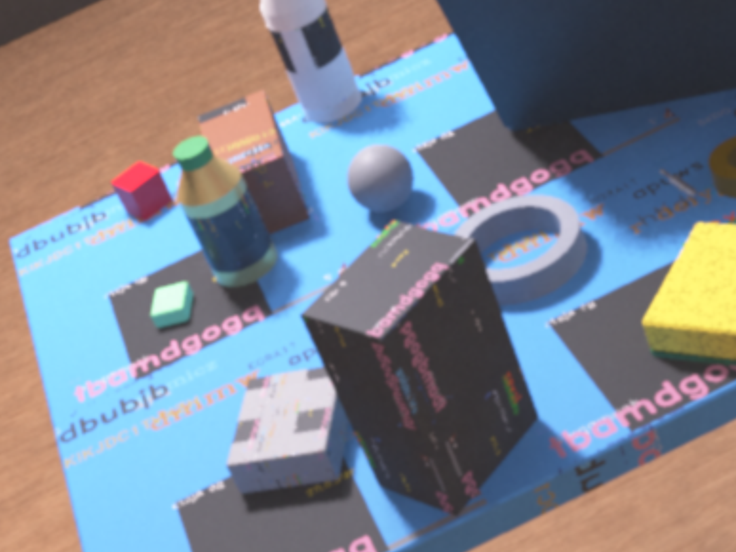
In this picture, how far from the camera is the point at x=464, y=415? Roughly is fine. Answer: I'd estimate 98 cm.
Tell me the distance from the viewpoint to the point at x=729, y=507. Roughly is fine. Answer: That's 191 cm.
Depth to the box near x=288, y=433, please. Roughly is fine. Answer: It's 107 cm away.
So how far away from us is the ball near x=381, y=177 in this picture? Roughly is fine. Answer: About 126 cm.
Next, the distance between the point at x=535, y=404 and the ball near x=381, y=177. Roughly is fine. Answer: approx 29 cm
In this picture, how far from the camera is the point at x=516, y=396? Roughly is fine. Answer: I'd say 102 cm.
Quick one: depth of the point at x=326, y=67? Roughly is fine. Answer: Depth: 142 cm.
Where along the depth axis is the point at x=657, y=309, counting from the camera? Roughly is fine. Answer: About 104 cm from the camera.
